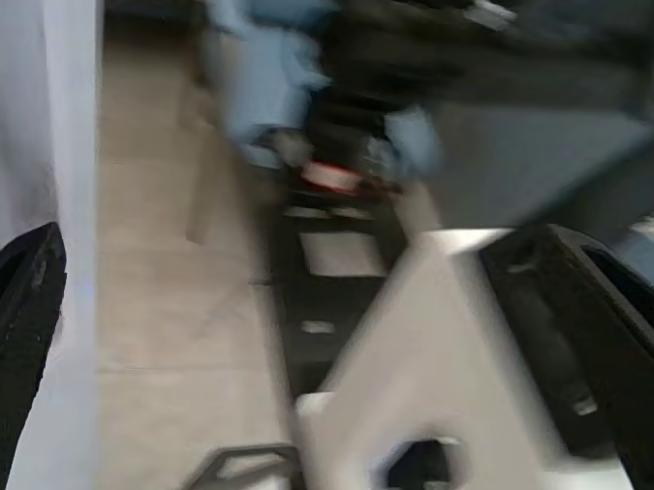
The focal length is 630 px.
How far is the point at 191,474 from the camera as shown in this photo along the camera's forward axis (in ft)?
3.759

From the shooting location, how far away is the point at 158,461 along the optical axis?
1.140m

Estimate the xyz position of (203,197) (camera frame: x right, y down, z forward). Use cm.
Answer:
(-31.9, -12.4, 160.1)

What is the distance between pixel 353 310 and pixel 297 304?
5.0 centimetres

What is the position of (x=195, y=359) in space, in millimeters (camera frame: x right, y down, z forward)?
(-279, 242, 1295)

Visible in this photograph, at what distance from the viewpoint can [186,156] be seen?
167.6 cm

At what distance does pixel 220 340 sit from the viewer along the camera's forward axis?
1349mm

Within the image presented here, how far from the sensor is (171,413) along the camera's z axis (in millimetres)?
1205

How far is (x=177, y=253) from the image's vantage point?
1455 mm

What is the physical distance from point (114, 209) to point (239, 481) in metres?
0.792

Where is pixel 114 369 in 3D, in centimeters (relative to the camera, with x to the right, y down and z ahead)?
(-42.9, 25.1, 121.9)

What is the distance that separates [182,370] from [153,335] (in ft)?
0.329

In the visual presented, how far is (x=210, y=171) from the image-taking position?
1.663 metres

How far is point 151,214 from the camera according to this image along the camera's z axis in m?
1.503

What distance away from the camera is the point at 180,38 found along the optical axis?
2.008m
